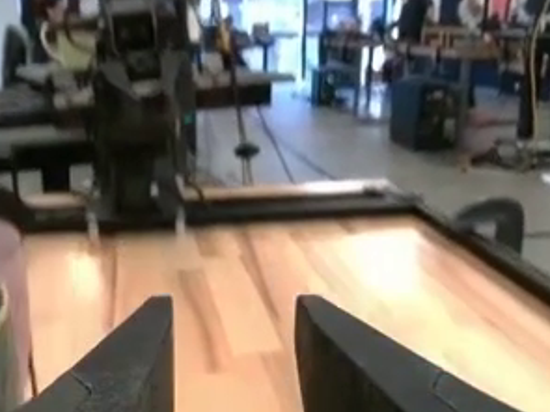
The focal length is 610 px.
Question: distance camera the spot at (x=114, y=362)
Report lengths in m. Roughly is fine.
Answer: roughly 0.07 m

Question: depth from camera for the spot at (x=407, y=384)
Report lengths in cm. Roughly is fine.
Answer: roughly 7 cm

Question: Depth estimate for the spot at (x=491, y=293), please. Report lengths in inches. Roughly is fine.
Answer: roughly 24 in

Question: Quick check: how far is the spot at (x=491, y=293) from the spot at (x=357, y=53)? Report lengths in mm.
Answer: roughly 5618 mm

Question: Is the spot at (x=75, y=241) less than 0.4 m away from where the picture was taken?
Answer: no

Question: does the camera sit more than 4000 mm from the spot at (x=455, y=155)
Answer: yes

